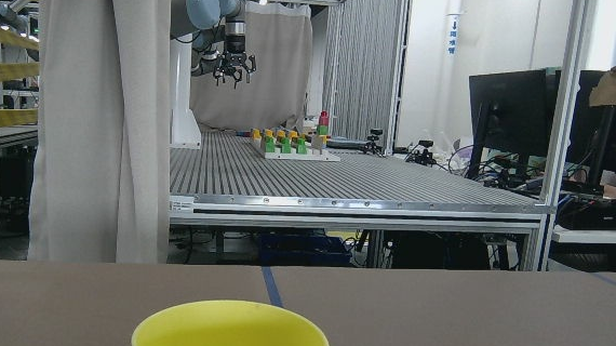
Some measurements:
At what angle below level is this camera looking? Approximately 6 degrees.
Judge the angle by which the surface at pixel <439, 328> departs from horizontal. Approximately 0 degrees.
